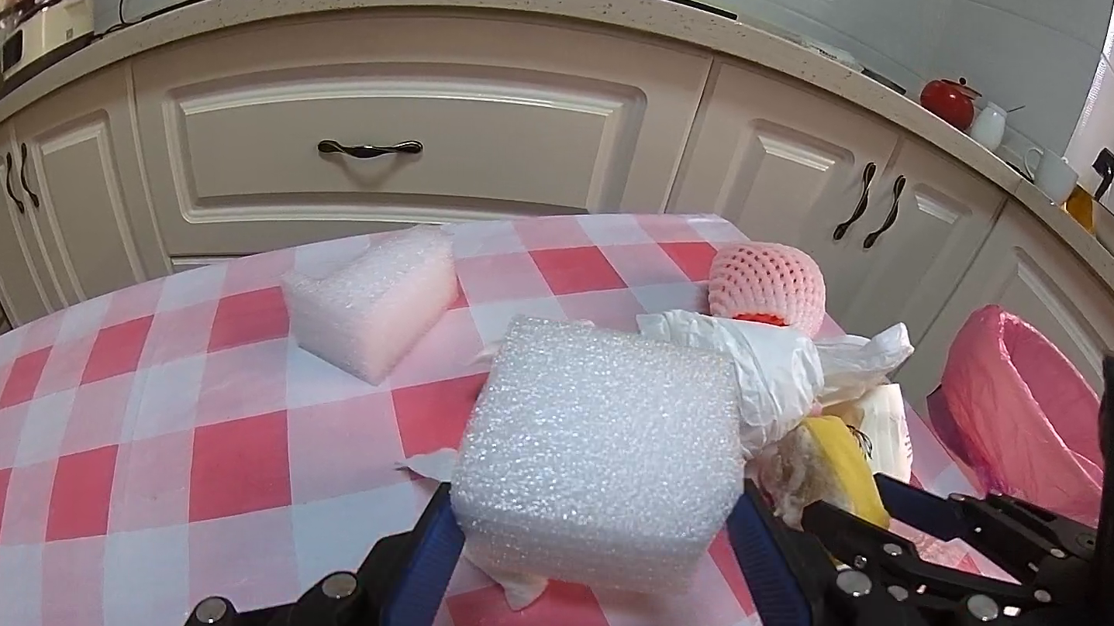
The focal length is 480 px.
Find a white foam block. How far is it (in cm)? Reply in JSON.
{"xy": [599, 462], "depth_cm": 11.2}
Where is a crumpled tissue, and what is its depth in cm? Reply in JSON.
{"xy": [521, 586], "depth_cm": 16.9}
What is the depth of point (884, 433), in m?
0.214
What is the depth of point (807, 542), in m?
0.088
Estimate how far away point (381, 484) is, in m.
0.194
